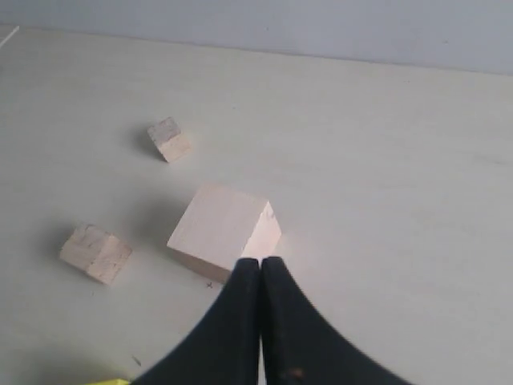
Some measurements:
How far left or right should I steer the arm to line up with the grained light-wood cube at <93, 250>? (in cm) Roughly is fine. Answer: left by 18
if the hand moves 20 cm straight ahead, does it still fall short of the grained light-wood cube at <93, 250>
Answer yes or no. Answer: yes
please estimate depth for the tiny pale wooden cube at <166, 135>
(in cm) Roughly is fine. Answer: 54
Exercise: find the lateral displacement from the fingertips to the tiny pale wooden cube at <166, 135>. (in cm) Roughly is fine. Answer: left by 12
